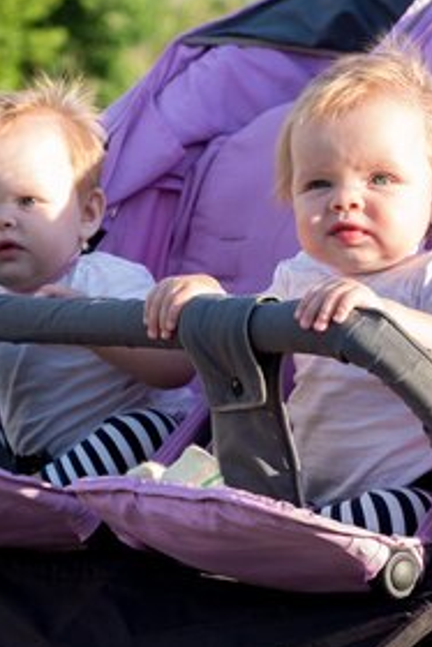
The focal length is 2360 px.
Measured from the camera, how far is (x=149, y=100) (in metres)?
4.32

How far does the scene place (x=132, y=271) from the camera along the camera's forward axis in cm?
376

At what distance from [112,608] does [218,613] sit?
0.17m

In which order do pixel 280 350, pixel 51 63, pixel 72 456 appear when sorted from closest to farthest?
pixel 280 350 < pixel 72 456 < pixel 51 63

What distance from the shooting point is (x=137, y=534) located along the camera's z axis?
3057 millimetres

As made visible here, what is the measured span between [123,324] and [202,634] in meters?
0.43

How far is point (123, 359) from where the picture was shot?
11.6ft

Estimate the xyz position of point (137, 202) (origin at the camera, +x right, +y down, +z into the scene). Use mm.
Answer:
(-139, -214, 4192)

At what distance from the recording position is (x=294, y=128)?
3.39m

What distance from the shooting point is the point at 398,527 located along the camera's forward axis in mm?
3162

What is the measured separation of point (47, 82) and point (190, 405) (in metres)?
0.60

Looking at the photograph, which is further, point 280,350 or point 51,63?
point 51,63

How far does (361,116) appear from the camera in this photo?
3.33m

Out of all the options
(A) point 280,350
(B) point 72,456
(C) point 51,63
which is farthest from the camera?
(C) point 51,63

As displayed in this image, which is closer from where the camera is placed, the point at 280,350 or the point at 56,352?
the point at 280,350

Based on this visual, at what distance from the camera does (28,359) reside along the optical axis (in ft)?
11.9

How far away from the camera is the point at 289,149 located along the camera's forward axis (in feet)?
11.3

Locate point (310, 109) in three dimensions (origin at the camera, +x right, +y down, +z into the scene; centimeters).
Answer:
(13, -30, 336)

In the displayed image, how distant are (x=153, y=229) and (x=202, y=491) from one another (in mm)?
1355

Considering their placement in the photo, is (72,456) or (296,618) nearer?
(296,618)

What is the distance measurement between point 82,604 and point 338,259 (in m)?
0.62

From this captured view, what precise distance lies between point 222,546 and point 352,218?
1.94ft

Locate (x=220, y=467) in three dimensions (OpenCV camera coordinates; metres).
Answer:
(0.01, 0.19, 3.12)
